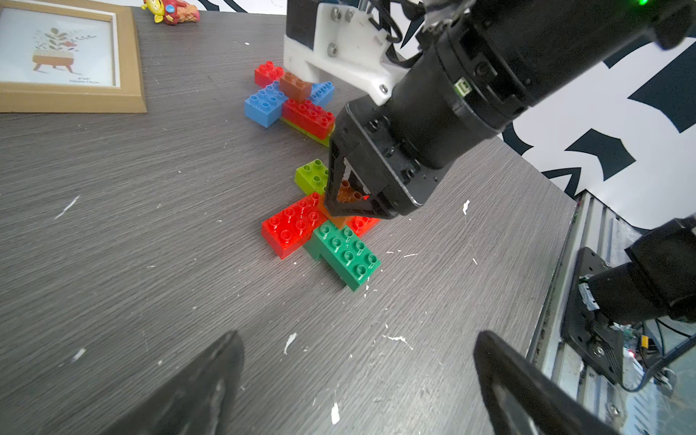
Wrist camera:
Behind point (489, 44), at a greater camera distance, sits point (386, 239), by 19.7 centimeters.
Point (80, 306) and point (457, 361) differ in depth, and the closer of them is point (80, 306).
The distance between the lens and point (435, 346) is 24.2 centimeters.
